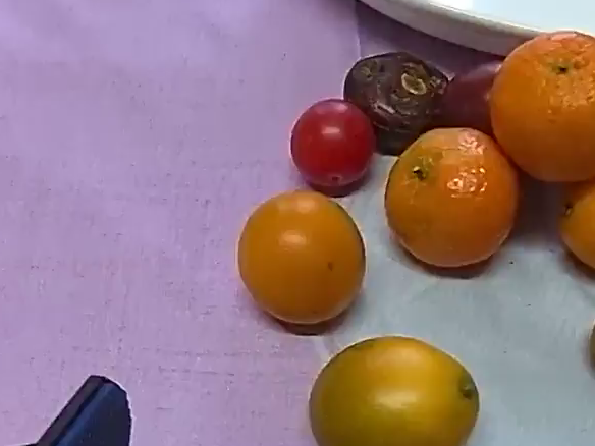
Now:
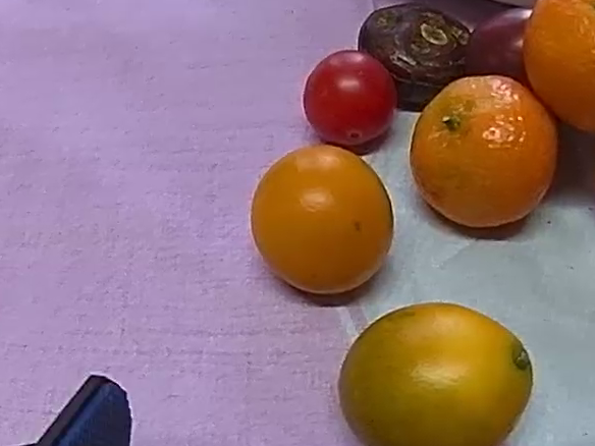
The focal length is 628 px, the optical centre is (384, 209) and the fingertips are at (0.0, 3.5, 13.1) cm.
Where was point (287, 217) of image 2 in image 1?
[268, 255]
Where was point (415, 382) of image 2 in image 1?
[372, 405]
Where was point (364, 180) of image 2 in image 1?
[338, 224]
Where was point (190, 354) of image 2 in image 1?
[178, 372]
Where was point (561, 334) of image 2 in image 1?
[515, 366]
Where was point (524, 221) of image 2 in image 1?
[486, 262]
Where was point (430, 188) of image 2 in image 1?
[401, 230]
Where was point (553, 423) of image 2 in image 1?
out of view
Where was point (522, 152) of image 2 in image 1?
[482, 201]
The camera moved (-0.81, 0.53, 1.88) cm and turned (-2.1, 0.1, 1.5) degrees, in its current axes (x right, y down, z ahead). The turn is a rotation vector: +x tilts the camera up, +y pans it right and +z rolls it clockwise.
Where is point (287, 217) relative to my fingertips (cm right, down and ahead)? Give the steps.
Match in image 1: (268, 255)
Lens distortion: too large to triangulate
Depth ≈ 14.8 cm
Right of the camera = (x - centre x) * depth / focal length = (287 - 384) * 14.8 / 628 = -2.3 cm
Down from the camera = (y - centre y) * depth / focal length = (217 - 209) * 14.8 / 628 = 0.2 cm
From the fingertips = (right, down, depth) - fingertips = (-2.3, 0.2, 14.8) - (0.0, 3.5, 13.1) = (-2.3, -3.3, 1.7) cm
Between the fingers? no
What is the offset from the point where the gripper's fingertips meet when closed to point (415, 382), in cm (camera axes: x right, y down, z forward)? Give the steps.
Match in image 1: (372, 405)
Lens distortion: small
Corrected for the turn = (372, 405) rotated by (2.1, -0.1, -1.5) degrees = (376, 380)
Shift in x = 376 - 415 = -39 px
Pixels from centre = 376 - 384 = -8 px
Depth = (focal length * move right - pixels from centre * move ahead) / shift = (628 * (-0.81) - (-8) * 1.88) / (-39) = (-508.68 - (-15.04)) / (-39) = -493.64 / (-39) = 12.7 cm
Right of the camera = (x - centre x) * depth / focal length = (415 - 384) * 12.7 / 628 = 0.6 cm
Down from the camera = (y - centre y) * depth / focal length = (382 - 209) * 12.7 / 628 = 3.5 cm
From the fingertips = (right, down, depth) - fingertips = (0.6, 3.5, 12.7) - (0.0, 3.5, 13.1) = (0.6, 0.0, -0.4) cm
Between the fingers? yes
